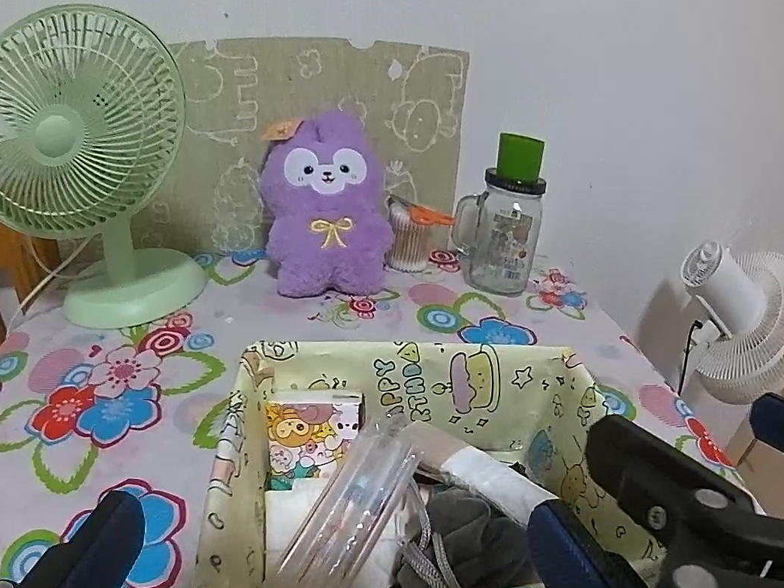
Prompt: Knock the green desk fan into the green lid: which way does the green lid go on camera, right or left?
Response: Right.

Prompt: Seen from the camera, in which direction would pushing the green desk fan sideways first bring it nearer to the green lid: right or left?
Response: Right.

Prompt: Pulling the yellow cartoon-print fabric box near column 514, row 402 to centre it in the picture: is the leading edge its left or right side?
Response: Left.

Prompt: If the green desk fan gets picked up only if it is not farther from the camera than the purple plush toy, does the green desk fan get picked up?
Response: Yes.

Prompt: If a depth image from this camera shows near things brighter, would the green lid appear darker than the green desk fan?
Response: Yes.

